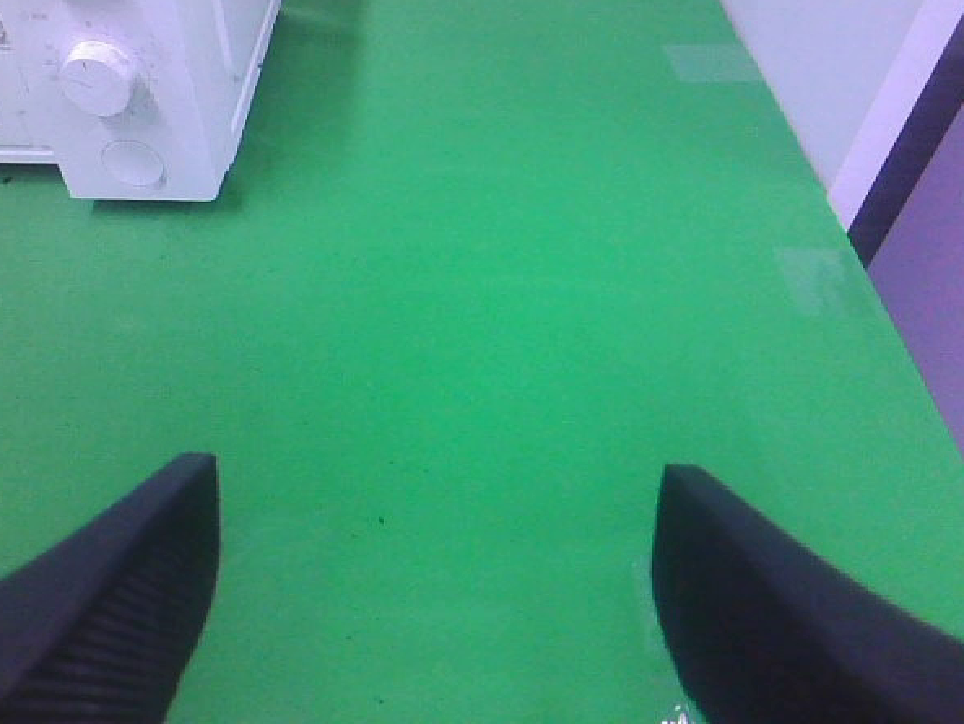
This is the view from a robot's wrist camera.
<question>Because of the small round button seen at [132, 163], which side of the frame is the risky lane, right or left? Answer in JSON.</question>
<answer>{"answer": "left"}</answer>
<question>Which way should I slide the picture under the crop box to centre the microwave seen at [99, 61], left or right? Answer in JSON.</question>
<answer>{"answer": "right"}</answer>
<question>Which side of centre, right or left, is the only one the part of the microwave seen at [99, 61] is absent from? Answer in JSON.</question>
<answer>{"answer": "right"}</answer>
